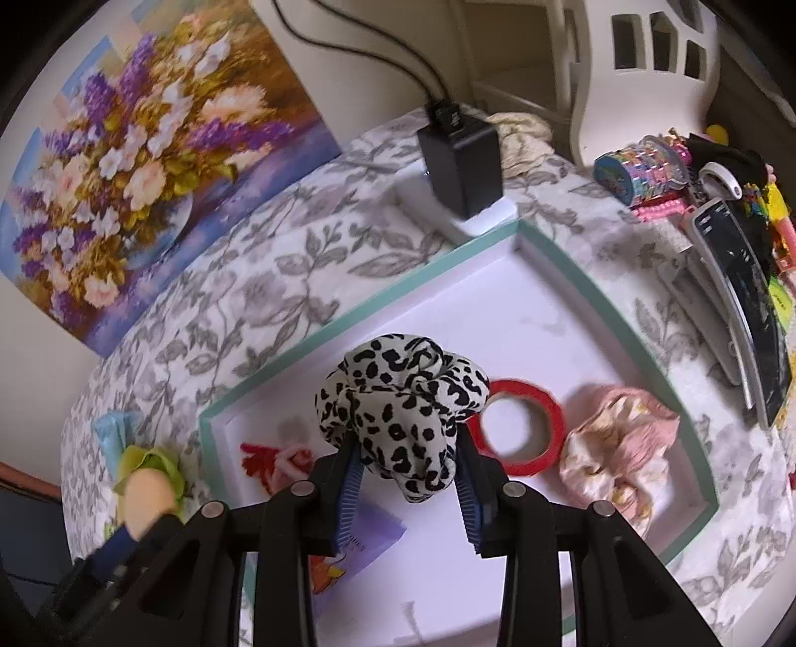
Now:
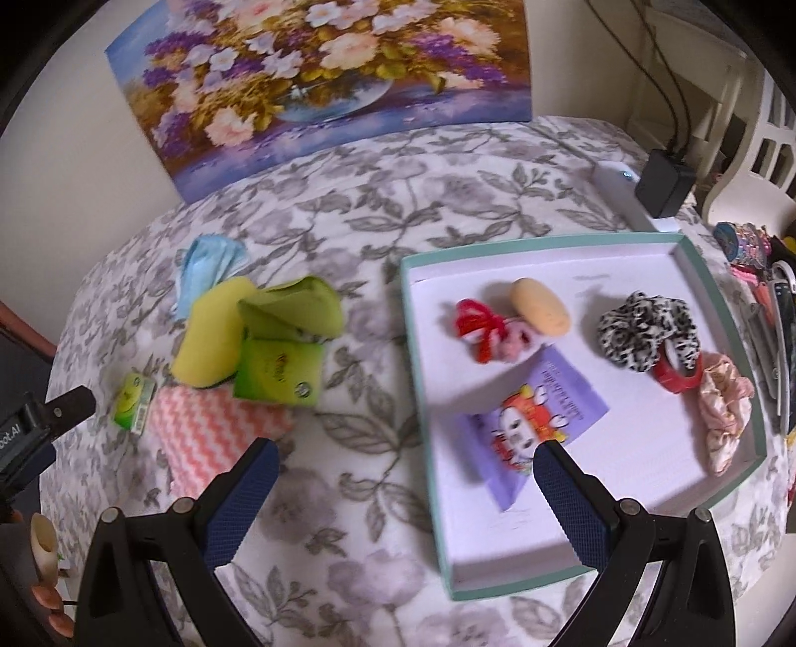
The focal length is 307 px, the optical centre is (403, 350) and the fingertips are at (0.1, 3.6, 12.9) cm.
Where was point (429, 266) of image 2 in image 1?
[223, 412]
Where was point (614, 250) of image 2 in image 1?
[413, 298]
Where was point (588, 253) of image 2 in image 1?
[371, 325]
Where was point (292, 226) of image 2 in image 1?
[158, 380]
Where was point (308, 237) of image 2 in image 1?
[168, 388]
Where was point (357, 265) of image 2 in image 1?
[195, 412]
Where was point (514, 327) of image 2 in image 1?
[280, 460]
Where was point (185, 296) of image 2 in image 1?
[111, 464]
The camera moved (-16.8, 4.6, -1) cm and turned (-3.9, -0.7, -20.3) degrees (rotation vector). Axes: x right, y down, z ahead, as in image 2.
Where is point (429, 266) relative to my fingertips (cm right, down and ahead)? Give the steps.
Match in image 1: (223, 412)
Lens distortion: too large to triangulate
Depth ≈ 22.7 cm
Right of the camera ≈ 2.0 cm
Down from the camera ≈ -6.4 cm
From the fingertips = (right, down, depth) − fingertips = (2.0, -6.4, 22.7) − (0.1, 3.6, 12.9) = (1.9, -10.0, 9.8) cm
Between the fingers? no
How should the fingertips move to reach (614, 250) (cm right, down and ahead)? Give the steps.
Match in image 1: (413, 298)
Lens distortion: too large to triangulate
Depth ≈ 21.7 cm
Right of the camera ≈ 19.0 cm
Down from the camera ≈ -9.0 cm
From the fingertips = (right, down, depth) − fingertips = (19.0, -9.0, 21.7) − (0.1, 3.6, 12.9) = (18.9, -12.6, 8.8) cm
Between the fingers? no
